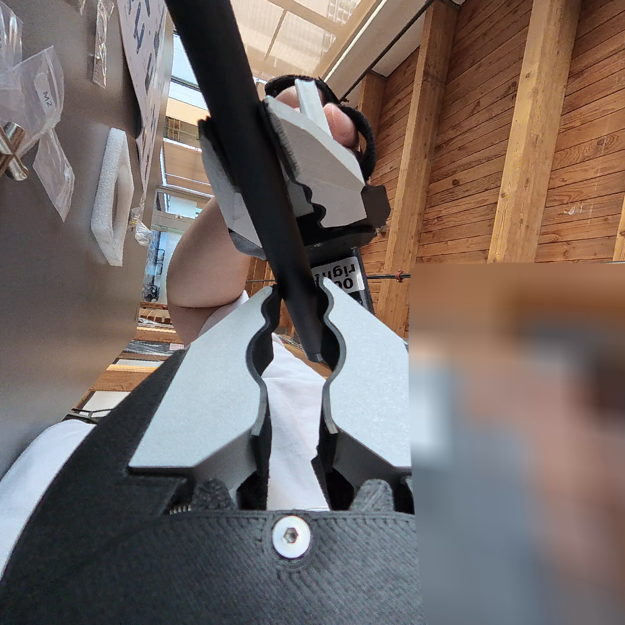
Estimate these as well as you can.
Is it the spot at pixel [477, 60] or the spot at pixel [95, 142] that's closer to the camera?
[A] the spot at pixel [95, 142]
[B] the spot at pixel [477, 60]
A
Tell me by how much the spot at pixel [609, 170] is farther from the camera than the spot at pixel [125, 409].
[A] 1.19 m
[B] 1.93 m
B
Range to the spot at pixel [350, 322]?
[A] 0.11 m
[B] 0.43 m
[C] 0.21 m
A
